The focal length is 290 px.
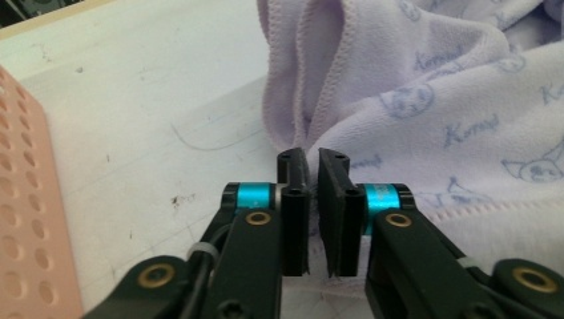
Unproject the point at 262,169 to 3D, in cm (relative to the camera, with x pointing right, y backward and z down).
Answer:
(-1.1, -16.2, 0.6)

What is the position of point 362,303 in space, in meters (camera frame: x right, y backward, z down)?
(0.032, -0.114, 0.058)

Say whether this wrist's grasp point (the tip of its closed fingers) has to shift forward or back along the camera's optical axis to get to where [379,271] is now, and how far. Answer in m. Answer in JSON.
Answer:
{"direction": "back", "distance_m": 0.043}

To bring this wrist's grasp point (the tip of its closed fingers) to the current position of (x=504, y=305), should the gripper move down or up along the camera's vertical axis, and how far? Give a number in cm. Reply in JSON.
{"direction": "down", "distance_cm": 1.9}

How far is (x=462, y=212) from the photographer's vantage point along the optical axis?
0.335ft

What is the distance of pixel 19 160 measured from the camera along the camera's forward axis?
0.470 feet

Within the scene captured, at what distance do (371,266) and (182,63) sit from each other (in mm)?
203

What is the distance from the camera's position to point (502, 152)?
0.12 m

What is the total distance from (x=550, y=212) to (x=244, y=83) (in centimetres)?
17.3

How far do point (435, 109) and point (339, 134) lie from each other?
4.2cm

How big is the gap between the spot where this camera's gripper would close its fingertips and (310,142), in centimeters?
2.1

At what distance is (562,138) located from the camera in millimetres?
123

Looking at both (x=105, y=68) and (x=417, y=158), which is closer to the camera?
(x=417, y=158)

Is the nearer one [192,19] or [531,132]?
[531,132]

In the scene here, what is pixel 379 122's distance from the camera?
0.11m

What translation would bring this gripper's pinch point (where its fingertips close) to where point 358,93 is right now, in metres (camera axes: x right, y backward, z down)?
(0.024, -0.012, -0.036)

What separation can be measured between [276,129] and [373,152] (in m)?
0.05

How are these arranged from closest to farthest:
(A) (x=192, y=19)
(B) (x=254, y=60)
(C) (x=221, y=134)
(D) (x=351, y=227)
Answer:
(D) (x=351, y=227), (C) (x=221, y=134), (B) (x=254, y=60), (A) (x=192, y=19)

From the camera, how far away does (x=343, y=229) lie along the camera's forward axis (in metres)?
0.08

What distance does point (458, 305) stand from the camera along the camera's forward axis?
0.158ft

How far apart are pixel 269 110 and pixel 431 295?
10.3 cm

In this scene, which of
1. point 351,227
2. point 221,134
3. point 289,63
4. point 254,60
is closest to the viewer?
point 351,227

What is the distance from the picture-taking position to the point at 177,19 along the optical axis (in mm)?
256

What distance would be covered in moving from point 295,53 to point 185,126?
0.321ft

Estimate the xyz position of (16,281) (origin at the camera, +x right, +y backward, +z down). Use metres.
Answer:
(-0.096, -0.104, 0.044)

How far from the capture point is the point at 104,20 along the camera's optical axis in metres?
0.27

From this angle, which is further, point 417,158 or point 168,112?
point 168,112
